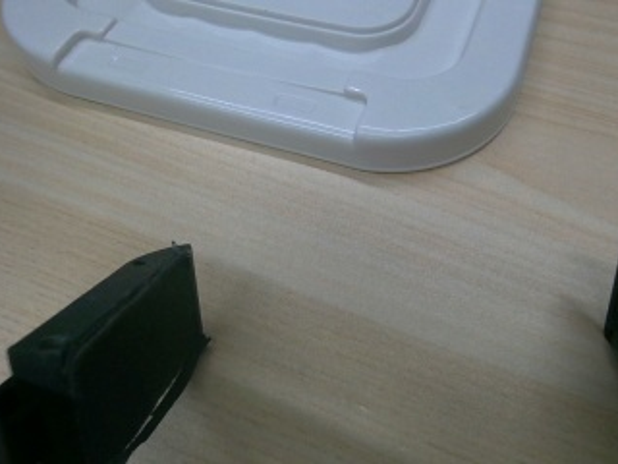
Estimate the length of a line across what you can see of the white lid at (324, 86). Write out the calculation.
Actual span ≈ 13.9 cm
Edge pixels: (53, 86), (518, 86)
Span in pixels = 518 - 53 = 465 px
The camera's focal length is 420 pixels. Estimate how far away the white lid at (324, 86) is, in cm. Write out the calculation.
Depth = focal length × actual span / span in pixels = 420 × 13.9 / 465 = 12.6 cm
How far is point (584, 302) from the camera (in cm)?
10.0
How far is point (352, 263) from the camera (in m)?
0.105
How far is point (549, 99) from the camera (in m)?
0.129
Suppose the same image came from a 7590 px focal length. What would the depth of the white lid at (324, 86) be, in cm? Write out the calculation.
Depth = focal length × actual span / span in pixels = 7590 × 13.9 / 465 = 226.9 cm
